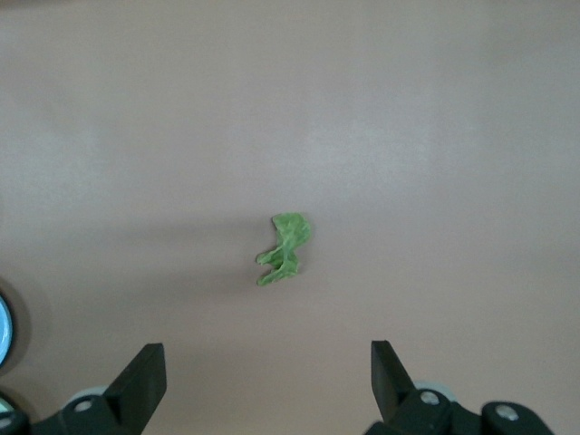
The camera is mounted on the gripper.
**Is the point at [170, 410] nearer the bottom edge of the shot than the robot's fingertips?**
yes

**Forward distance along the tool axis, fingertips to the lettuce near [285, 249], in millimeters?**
399 millimeters

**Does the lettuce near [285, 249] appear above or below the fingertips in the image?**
above

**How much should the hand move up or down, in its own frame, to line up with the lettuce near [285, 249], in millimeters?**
down: 36 millimeters

